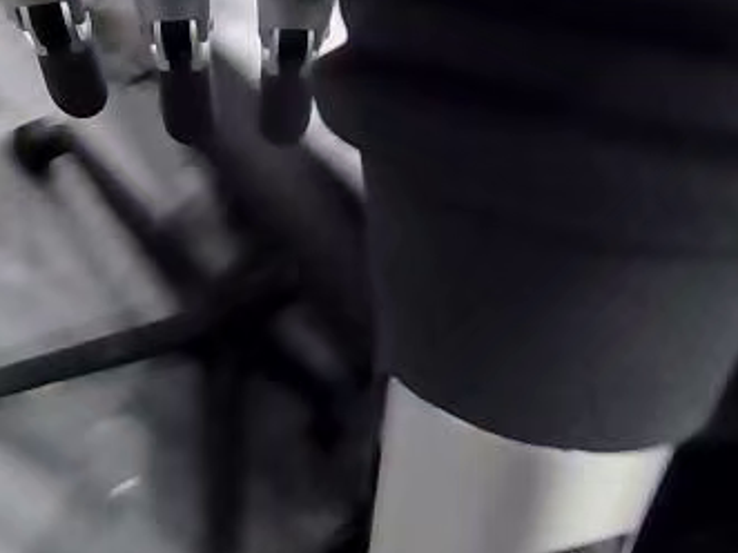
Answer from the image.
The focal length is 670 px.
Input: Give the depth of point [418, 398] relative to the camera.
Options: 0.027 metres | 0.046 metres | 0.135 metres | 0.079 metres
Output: 0.079 metres
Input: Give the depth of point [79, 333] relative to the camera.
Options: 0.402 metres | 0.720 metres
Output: 0.720 metres
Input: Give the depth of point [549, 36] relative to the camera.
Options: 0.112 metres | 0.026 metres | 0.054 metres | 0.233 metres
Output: 0.054 metres
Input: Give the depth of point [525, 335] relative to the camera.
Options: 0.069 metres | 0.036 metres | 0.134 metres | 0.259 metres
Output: 0.069 metres
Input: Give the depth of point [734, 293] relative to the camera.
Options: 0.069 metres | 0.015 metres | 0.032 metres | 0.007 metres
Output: 0.069 metres
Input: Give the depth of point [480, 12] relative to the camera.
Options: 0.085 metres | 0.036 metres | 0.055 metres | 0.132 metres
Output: 0.055 metres
